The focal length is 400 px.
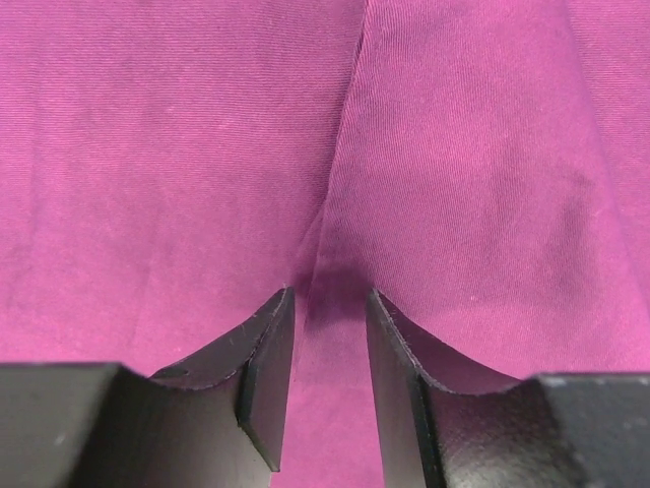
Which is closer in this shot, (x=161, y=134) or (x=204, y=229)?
(x=161, y=134)

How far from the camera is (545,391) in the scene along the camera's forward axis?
1.29 inches

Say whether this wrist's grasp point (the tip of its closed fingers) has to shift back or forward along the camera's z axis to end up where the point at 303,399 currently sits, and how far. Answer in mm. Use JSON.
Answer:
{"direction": "forward", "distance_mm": 52}

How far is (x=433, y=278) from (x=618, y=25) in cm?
10.4

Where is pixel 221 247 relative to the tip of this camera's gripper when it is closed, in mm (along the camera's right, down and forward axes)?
(-45, -19, 17)

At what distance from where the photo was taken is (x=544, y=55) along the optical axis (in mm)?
124

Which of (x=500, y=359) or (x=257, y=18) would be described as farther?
(x=500, y=359)

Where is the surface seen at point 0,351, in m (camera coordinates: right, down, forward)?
(-0.151, 0.046, 0.180)

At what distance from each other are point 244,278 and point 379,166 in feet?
0.25

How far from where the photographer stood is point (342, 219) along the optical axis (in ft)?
0.47

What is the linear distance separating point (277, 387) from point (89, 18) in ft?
0.43

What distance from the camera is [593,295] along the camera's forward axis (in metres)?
0.16

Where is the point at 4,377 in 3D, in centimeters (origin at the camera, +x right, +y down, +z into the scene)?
(-2.8, 1.1, 3.4)

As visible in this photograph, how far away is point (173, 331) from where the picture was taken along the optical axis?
0.609ft

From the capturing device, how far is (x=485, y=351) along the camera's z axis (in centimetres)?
17.4

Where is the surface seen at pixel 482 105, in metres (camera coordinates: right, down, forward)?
(0.048, -0.047, 0.128)

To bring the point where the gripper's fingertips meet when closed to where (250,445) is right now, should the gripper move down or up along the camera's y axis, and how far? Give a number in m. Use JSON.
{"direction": "down", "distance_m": 0.017}

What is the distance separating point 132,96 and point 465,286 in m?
0.14

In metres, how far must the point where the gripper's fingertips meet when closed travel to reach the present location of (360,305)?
0.02

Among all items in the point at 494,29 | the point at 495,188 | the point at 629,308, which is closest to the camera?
the point at 494,29

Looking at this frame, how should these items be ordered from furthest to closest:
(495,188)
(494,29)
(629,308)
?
(629,308) > (495,188) > (494,29)

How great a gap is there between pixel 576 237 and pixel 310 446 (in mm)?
166

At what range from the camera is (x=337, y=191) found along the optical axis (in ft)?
0.46

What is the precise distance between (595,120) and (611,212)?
0.116 ft

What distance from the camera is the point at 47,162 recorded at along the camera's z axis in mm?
147

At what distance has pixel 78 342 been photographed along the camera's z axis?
0.610 feet

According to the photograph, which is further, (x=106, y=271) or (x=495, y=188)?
(x=106, y=271)
